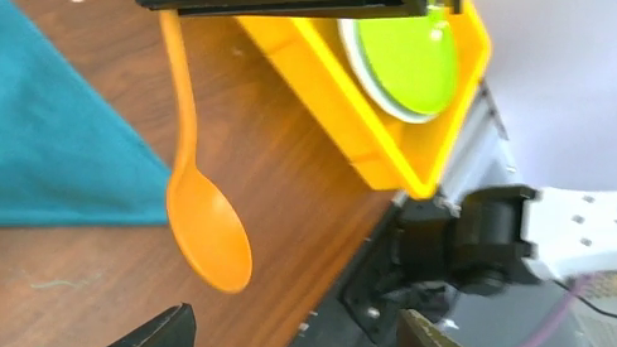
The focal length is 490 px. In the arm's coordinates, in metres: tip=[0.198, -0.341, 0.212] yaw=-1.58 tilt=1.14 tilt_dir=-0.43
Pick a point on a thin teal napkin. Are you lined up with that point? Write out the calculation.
Thin teal napkin: at (17, 145)
Going straight down, the gripper lands at: (80, 312)
Error right in the image: about -0.043 m
Error up in the image: about 0.094 m
Image right, in the arm's axes = (cos(yaw), sin(yaw)) = (cos(-1.58), sin(-1.58)) = (-0.009, -1.000)
Image up, in the arm's axes = (-sin(yaw), cos(yaw)) = (1.000, -0.009)
Move = error right * image right + error up * image up = -0.043 * (-0.009, -1.000) + 0.094 * (1.000, -0.009) = (0.094, 0.042) m
Goal = tip + move = (0.198, -0.341) + (0.094, 0.042) = (0.292, -0.299) m
Length of the move = sqrt(0.094^2 + 0.042^2) = 0.103 m
Lined up (within 0.02 m)? 0.103 >= 0.02, so no
